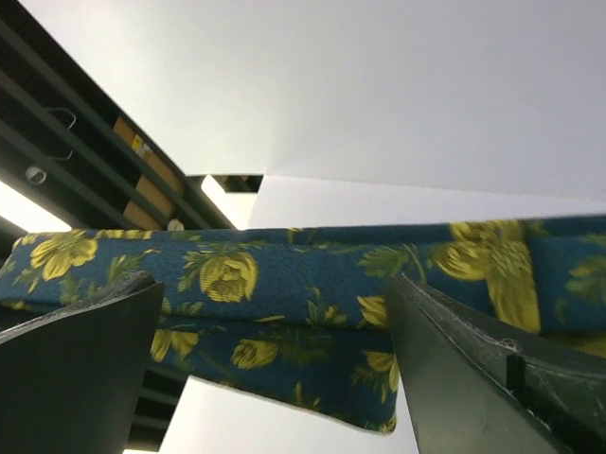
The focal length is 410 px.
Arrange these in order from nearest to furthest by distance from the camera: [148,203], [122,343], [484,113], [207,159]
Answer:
[122,343], [484,113], [207,159], [148,203]

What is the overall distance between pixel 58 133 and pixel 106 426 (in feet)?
5.419

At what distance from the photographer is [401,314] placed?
13.3 centimetres

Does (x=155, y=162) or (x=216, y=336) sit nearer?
(x=216, y=336)

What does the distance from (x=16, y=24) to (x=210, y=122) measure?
91.5cm

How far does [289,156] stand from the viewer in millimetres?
1013

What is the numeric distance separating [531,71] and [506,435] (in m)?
0.677

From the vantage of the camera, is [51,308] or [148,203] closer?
[51,308]

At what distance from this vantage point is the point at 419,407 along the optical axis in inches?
4.55

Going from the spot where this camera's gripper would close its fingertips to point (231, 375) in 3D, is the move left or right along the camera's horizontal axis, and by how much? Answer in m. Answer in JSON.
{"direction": "left", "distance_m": 0.021}

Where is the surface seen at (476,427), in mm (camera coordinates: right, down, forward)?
(35, 40, 84)

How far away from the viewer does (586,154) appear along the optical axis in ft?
2.400

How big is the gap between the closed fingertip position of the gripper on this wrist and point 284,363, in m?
0.053

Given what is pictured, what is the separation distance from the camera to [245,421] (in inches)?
33.08

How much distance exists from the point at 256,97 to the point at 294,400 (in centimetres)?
76.0

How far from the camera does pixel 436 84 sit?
27.25 inches

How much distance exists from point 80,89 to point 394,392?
170.9cm

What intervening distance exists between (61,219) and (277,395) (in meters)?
1.598

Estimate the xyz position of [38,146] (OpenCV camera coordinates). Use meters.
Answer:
(-0.946, -0.290, 1.405)

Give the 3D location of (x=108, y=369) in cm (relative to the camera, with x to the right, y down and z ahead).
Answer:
(-4.9, 3.6, 10.1)

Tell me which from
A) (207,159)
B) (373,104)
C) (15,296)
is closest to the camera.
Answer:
(15,296)

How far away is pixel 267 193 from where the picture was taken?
110.3 cm

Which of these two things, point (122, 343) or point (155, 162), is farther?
point (155, 162)

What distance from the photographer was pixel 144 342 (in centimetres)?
12.8

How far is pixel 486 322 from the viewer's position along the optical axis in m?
0.096

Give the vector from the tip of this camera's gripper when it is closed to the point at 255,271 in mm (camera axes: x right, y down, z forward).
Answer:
(-9, 1, 27)

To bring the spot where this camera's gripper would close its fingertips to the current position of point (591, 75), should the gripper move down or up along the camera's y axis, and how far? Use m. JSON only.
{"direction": "up", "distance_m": 0.233}
